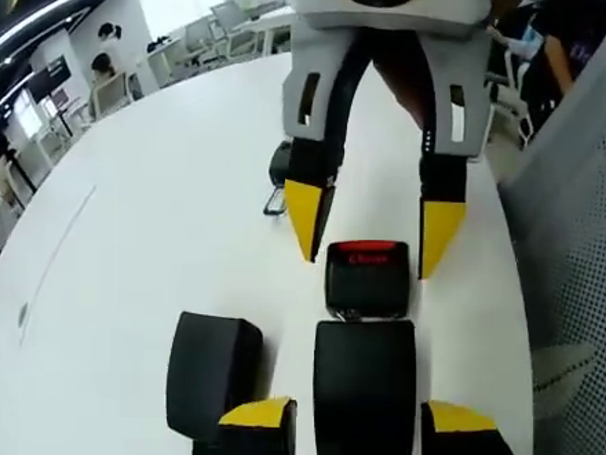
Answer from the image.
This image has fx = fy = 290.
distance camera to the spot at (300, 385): 153 mm
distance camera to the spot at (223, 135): 367 mm
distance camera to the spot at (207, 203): 279 mm
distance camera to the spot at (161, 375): 174 mm
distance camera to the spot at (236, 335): 153 mm
